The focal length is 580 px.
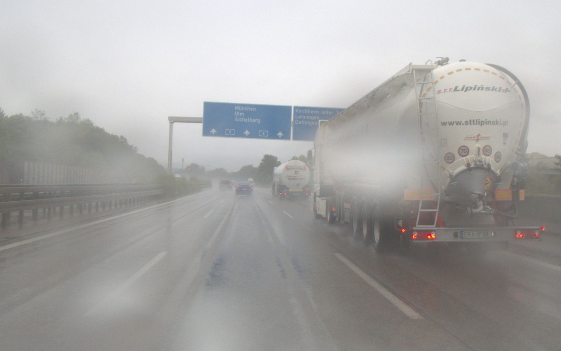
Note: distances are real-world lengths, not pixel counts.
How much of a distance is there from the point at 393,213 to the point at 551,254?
272 centimetres

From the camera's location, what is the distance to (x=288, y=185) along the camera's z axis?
4835cm

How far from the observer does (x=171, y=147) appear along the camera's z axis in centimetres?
6498

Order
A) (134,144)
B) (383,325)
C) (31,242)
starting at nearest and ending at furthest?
(383,325) < (31,242) < (134,144)

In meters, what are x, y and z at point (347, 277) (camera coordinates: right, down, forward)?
(1.13, 1.64, 9.90)

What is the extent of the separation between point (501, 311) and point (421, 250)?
303 centimetres

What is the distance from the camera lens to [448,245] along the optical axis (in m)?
9.68

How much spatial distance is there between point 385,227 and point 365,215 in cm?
40

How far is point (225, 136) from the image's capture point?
215 feet

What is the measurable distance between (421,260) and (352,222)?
4.31 ft

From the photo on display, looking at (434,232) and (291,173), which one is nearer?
(434,232)

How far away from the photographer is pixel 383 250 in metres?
10.1

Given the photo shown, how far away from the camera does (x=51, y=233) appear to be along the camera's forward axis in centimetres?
1607

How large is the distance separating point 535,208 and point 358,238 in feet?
10.2

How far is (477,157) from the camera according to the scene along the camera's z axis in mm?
9810

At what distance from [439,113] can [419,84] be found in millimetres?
602

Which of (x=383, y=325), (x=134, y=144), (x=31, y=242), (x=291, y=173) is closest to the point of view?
(x=383, y=325)

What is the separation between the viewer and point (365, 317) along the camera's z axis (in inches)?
391

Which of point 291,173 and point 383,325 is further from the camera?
point 291,173

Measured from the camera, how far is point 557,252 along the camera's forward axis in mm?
9896

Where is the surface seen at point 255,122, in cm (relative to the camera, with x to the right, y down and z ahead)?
(-284, -576, 6583)

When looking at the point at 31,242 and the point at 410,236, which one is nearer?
the point at 410,236

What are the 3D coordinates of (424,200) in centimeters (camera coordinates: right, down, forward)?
(249, 41, 1016)
